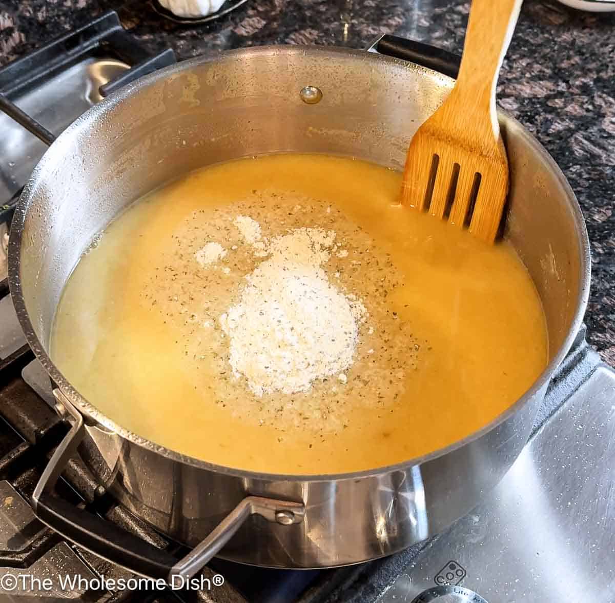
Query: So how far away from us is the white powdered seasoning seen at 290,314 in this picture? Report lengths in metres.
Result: 0.587 m from the camera.
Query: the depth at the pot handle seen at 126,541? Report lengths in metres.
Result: That's 0.450 m.
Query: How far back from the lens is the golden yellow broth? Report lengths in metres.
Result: Maybe 0.606 m.
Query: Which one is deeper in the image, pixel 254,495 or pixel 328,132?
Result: Pixel 328,132 is more distant.
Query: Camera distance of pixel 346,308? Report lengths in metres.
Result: Pixel 346,308 sits about 0.597 m away.
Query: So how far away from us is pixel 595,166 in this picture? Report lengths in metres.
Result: It's about 0.663 m away.
